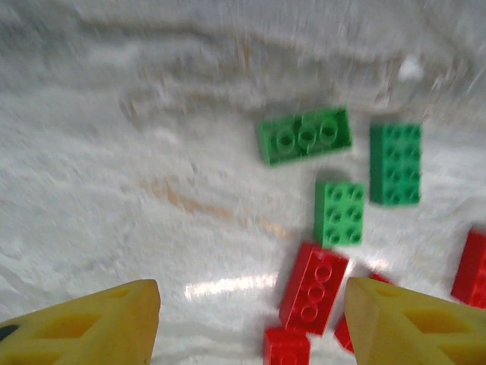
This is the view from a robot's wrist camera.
Q1. Assuming the green brick at pixel 339,201 stays put, should the red block at pixel 314,283 be carried down or up in the picture to reach it?
Options: up | down
A1. up

Q2. The green brick at pixel 339,201 is the target. Which way does the red lego at pixel 468,288 have to move in the image to reach it, right or left?
Options: left | right
A2. left

Q3. Is the red block at pixel 314,283 to the left or right of the red lego at pixel 468,288 in the image?
Options: left | right
A3. left

